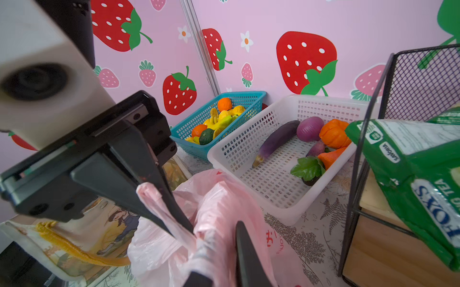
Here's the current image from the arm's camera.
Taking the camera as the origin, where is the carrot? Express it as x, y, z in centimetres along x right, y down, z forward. [20.6, 3.5, 32.8]
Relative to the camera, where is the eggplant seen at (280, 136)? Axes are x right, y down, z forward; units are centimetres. [15.8, -0.7, 48.0]
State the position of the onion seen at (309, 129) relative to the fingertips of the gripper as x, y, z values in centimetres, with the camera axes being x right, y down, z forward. [22.3, -7.7, 34.1]
